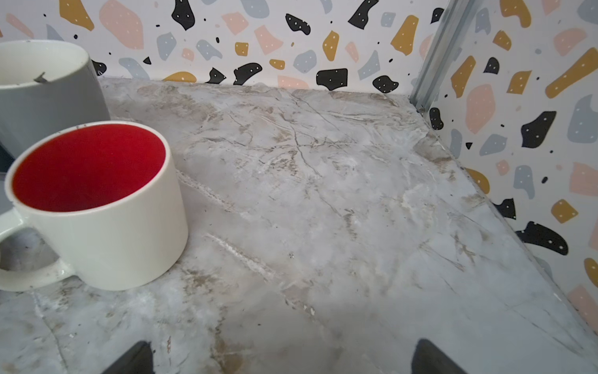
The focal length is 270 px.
What's the 3D distance the surface at [393, 98] to the grey mug at [29, 90] (cm)? A rough figure will do. Answer in a sentence. -> The vector from the surface at [393, 98] to the grey mug at [29, 90] has a length of 45 centimeters.
Please identify which of the surface at [276, 92] and the grey mug at [29, 90] is nearest the camera. Answer in a sentence. -> Between the grey mug at [29, 90] and the surface at [276, 92], the nearer to the camera turns out to be the grey mug at [29, 90].
If you stretched a string from the surface at [72, 55] straight to the surface at [283, 112], how long would it be (cm)? A rough figure will do. Answer in a sentence. -> Taking depth into account, the surface at [72, 55] and the surface at [283, 112] are 24 centimeters apart.
Based on this photo, what's the distance between the surface at [565, 368] and the surface at [534, 286] (cm)? A rough figure will do. Answer in a sentence. -> distance from the surface at [565, 368] to the surface at [534, 286] is roughly 6 centimeters
Pick the farther one: the surface at [565, 368] or the surface at [534, 286]. Answer in a sentence. -> Of the two, the surface at [565, 368] and the surface at [534, 286], the farther is the surface at [534, 286].
At what distance from the camera does the surface at [283, 112] appear (cm)? A rough figure will do. Answer in a sentence. -> Judging by eye, the surface at [283, 112] is 39 centimeters from the camera.
What's the spatial distance between the surface at [317, 97] and the surface at [276, 92] (cm)? A rough figure will do. Answer in a sentence. -> The surface at [276, 92] lies at a distance from the surface at [317, 97] of about 7 centimeters.
What's the camera's distance to the surface at [72, 55] (cm)? A rough figure will do. Answer in a sentence. -> The photo places the surface at [72, 55] at a depth of 21 centimeters.
